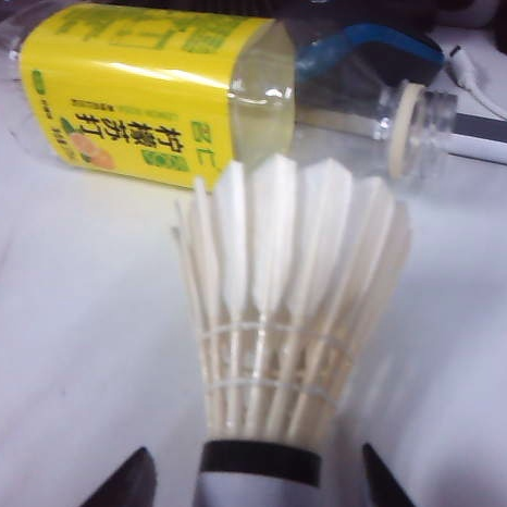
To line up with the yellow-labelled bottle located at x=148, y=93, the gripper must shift left.
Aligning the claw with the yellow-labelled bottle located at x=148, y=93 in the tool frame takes 5 cm left and 4 cm up.
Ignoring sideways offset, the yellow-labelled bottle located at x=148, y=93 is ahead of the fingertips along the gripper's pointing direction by 11 cm.
